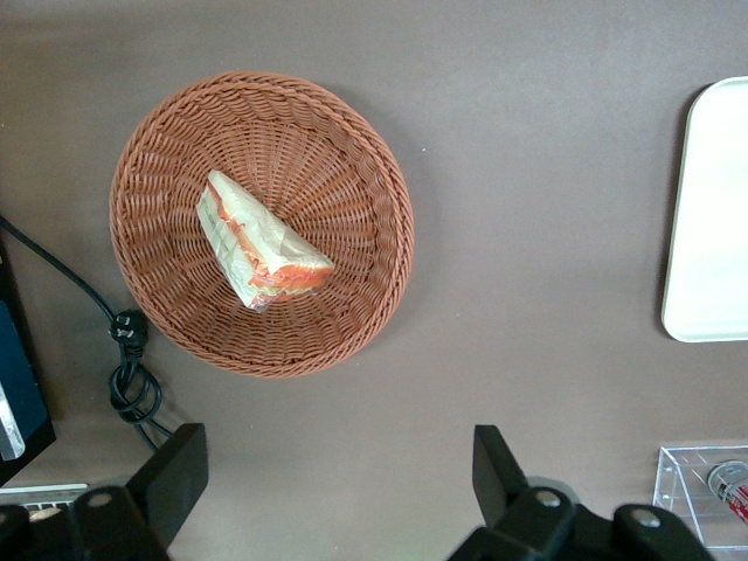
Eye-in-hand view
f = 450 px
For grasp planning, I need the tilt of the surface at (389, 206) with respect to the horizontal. 61°.
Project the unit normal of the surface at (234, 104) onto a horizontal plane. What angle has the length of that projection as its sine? 60°.
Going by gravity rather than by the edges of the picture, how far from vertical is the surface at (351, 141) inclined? 26°.
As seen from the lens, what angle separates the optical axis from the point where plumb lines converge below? 17°.
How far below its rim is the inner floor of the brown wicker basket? 47mm.
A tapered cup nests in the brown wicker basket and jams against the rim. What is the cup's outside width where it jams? 272mm.
